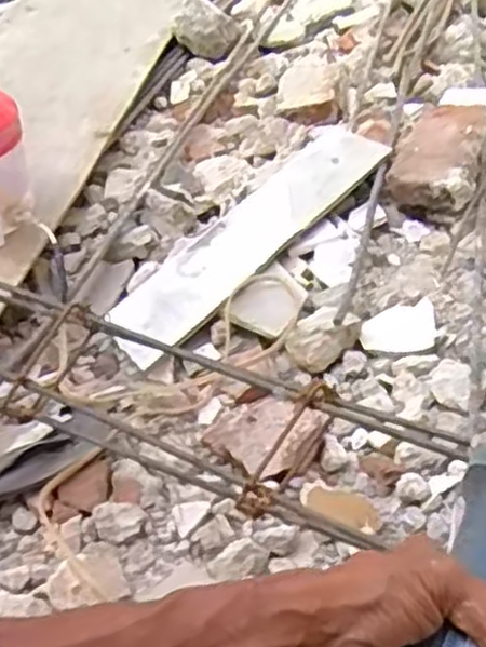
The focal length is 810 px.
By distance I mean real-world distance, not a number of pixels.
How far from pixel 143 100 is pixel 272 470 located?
69.7 centimetres

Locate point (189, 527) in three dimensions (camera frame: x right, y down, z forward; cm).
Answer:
(-4.7, 18.3, 74.1)

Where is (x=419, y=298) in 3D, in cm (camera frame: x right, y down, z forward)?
(20.0, -2.8, 91.0)

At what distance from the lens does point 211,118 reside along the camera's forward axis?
1.205 meters

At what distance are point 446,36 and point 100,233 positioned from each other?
66.6 centimetres

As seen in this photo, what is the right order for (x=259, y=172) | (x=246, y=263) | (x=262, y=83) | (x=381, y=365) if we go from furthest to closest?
(x=262, y=83) → (x=259, y=172) → (x=246, y=263) → (x=381, y=365)

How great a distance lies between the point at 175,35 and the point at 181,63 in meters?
0.046

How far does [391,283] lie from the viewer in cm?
93.2

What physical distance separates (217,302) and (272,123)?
0.367m

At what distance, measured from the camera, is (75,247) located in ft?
3.385

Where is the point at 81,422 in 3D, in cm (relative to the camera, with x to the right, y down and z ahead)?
(-15.6, 9.7, 80.7)

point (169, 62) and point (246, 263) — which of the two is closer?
point (246, 263)

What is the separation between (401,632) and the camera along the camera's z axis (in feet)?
1.259

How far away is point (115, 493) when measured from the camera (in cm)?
77.2

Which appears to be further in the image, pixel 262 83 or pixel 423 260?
pixel 262 83

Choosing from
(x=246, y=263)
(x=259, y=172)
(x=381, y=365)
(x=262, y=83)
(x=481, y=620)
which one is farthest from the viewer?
(x=262, y=83)

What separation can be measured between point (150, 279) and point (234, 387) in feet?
0.592

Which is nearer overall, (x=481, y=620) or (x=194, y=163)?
(x=481, y=620)

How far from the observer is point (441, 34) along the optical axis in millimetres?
1310

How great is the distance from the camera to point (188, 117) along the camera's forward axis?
3.968 ft

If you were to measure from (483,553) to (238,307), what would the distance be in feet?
1.704

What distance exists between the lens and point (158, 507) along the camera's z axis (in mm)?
764

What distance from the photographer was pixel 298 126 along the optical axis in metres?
1.162
